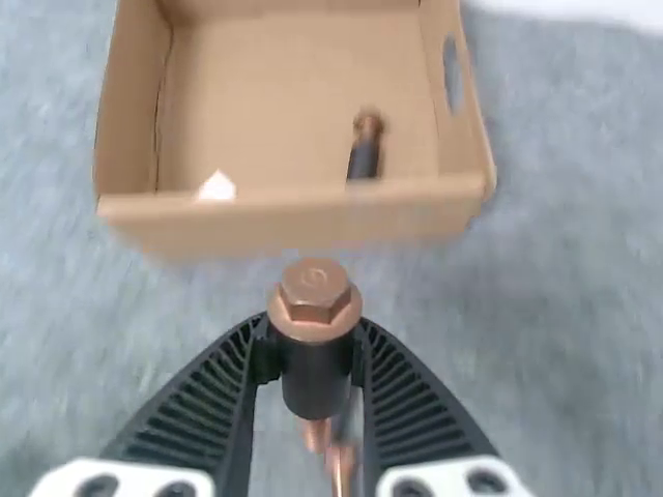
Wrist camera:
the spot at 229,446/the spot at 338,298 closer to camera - The spot at 229,446
